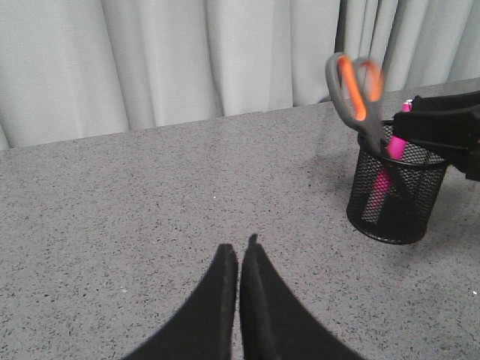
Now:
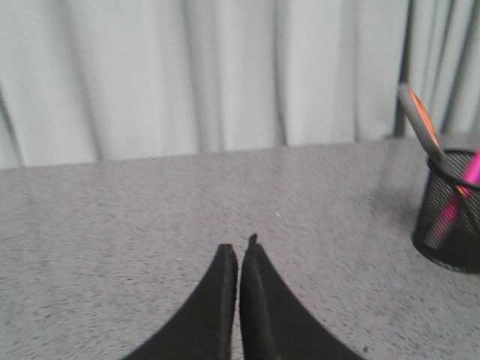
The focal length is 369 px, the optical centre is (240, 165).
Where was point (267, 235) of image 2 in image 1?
[203, 222]
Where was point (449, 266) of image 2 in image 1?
[382, 239]
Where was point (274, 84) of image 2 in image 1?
[203, 50]
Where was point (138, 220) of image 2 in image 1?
[57, 220]
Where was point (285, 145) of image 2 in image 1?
[222, 115]
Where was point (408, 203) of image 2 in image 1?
[344, 172]
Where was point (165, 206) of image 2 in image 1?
[88, 199]
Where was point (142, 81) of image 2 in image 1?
[48, 54]
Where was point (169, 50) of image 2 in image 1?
[74, 17]
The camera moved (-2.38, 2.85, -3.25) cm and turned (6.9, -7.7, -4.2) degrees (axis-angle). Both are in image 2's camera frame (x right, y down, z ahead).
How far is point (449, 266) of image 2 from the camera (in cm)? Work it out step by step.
In image 1: (382, 239)
Lens distortion: small
Corrected for the turn = (382, 239) rotated by (-6.9, 7.7, 4.2) degrees = (441, 306)
Disparity in y = 306 − 266 = 40 px
Pixels from centre = 306 − 165 = 141 px
Depth = (focal length × move down − pixels from centre × move ahead) / disparity = (369 × 2.85 − 141 × (-3.25)) / 40 = (1051.65 − (-458.25)) / 40 = 1509.9 / 40 = 37.7 cm
